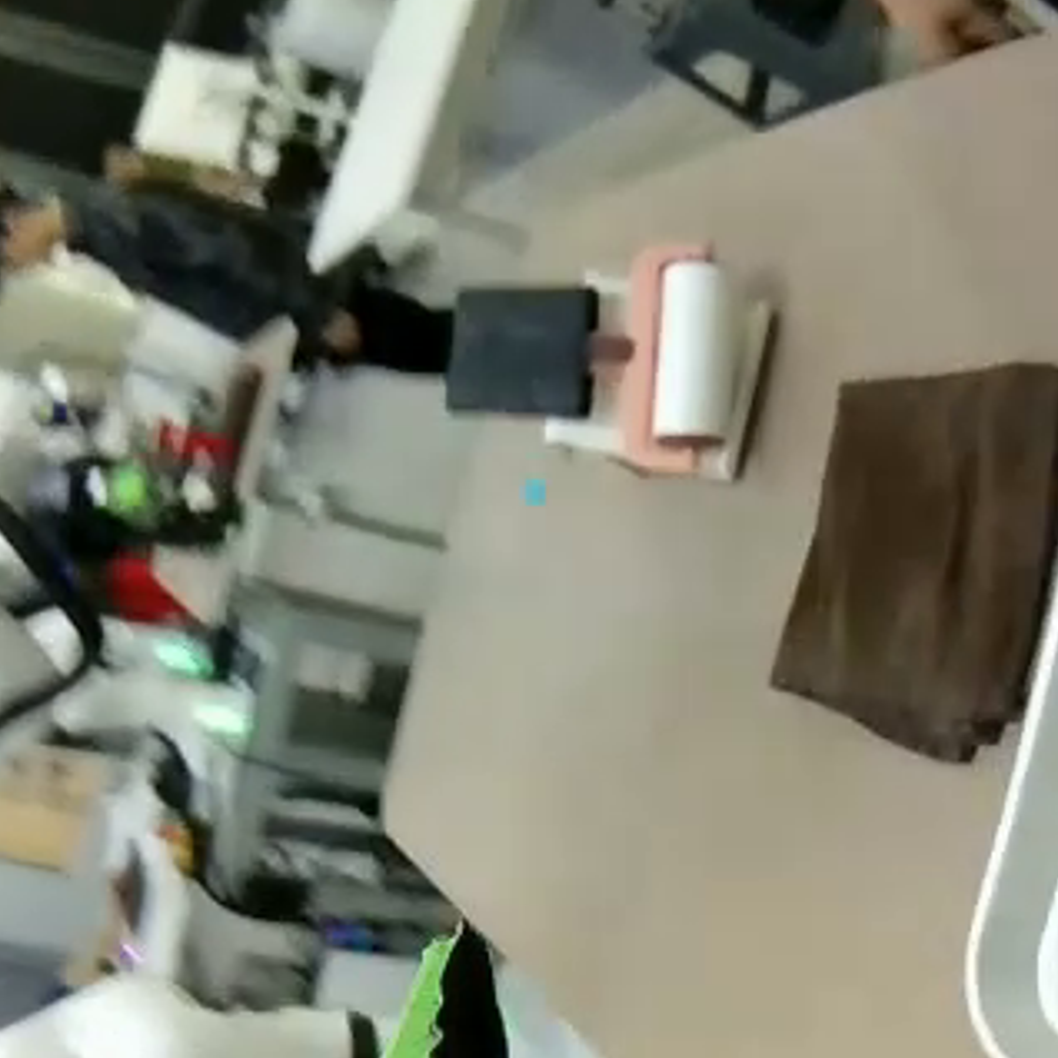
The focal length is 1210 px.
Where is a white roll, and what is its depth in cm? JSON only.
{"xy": [700, 311], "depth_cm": 65.5}
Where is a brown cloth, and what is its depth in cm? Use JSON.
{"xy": [913, 627], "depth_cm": 51.8}
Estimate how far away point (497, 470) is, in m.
1.04
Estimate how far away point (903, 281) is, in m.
0.59
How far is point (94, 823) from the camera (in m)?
2.95
